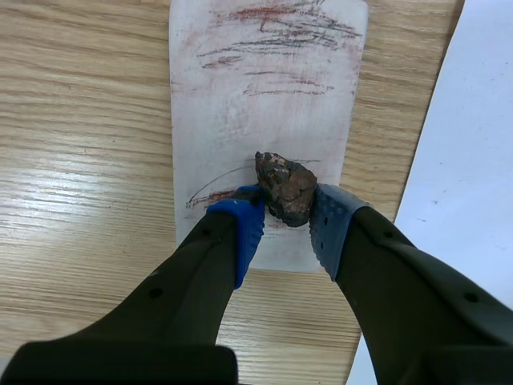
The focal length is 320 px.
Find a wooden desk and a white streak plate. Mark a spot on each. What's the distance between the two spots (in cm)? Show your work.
Wooden desk: at (81, 144), depth: about 12.3 cm
White streak plate: at (264, 120), depth: about 11.8 cm
Gap across the image: about 7.3 cm
Depth gap = 12.3 - 11.8 = 0.5 cm
Distance = sqrt(gap across the image^2 + depth gap^2) = sqrt(7.3^2 + 0.5^2) = 7.3 cm
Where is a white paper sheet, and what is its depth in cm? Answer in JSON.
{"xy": [473, 120], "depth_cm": 11.5}
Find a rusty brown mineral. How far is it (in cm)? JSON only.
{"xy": [286, 188], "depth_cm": 13.3}
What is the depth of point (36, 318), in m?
0.163
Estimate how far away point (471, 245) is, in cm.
13.7
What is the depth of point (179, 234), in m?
0.137
